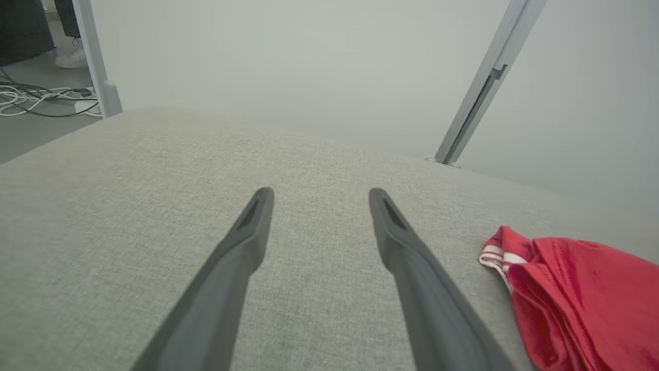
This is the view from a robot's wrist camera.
1. Which is further into the scene, the point at [431, 310] or the point at [413, 146]?
the point at [413, 146]
2. Estimate the distance between the camera and the point at [473, 34]. Use cm.
~54.0 cm
3. Tell me the distance between the point at [119, 218] and the point at [431, 310]. Use cm.
~24.4 cm
4. Estimate the real-world distance between the point at [437, 183] and the point at [561, 326]. Use cm.
~20.0 cm
5. I want to know how far the point at [437, 183] is from the camera. Use cm.
~33.6 cm
